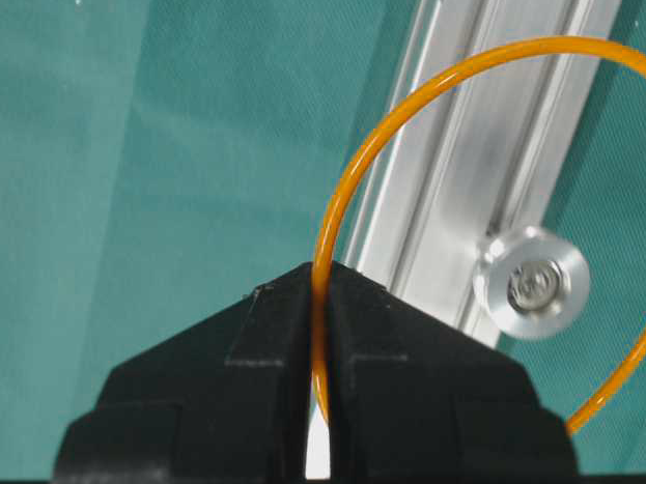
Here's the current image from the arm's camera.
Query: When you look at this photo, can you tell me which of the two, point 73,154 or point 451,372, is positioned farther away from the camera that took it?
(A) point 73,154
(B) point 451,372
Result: (A) point 73,154
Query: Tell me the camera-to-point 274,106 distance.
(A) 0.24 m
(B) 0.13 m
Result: (A) 0.24 m
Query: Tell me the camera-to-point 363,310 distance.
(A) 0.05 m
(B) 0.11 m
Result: (B) 0.11 m
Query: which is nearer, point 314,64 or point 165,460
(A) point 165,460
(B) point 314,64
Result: (A) point 165,460
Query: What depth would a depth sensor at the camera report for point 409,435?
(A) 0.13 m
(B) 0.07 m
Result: (B) 0.07 m
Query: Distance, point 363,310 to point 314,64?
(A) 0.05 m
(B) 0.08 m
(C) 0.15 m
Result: (C) 0.15 m
